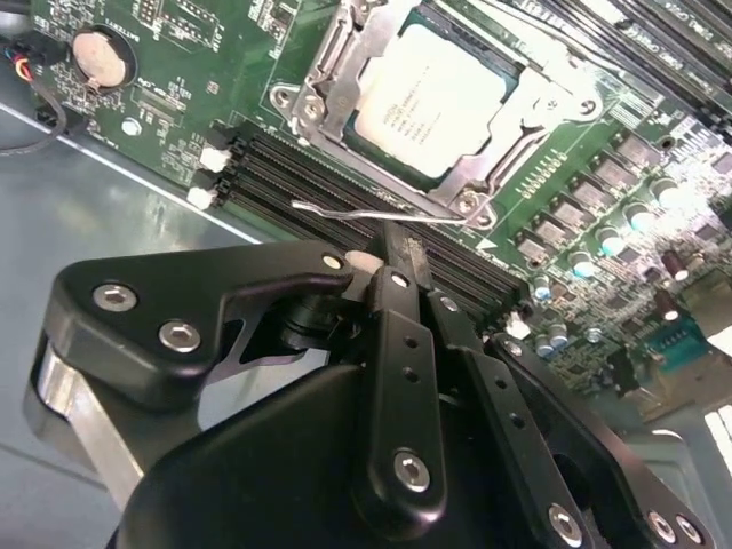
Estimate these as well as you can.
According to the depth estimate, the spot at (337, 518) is 2.4 in from the camera.
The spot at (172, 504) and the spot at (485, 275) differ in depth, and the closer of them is the spot at (172, 504).
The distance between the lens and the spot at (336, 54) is 6.1 in.
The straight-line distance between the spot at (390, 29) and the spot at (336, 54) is 0.8 in.
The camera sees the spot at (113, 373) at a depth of 2.7 in.
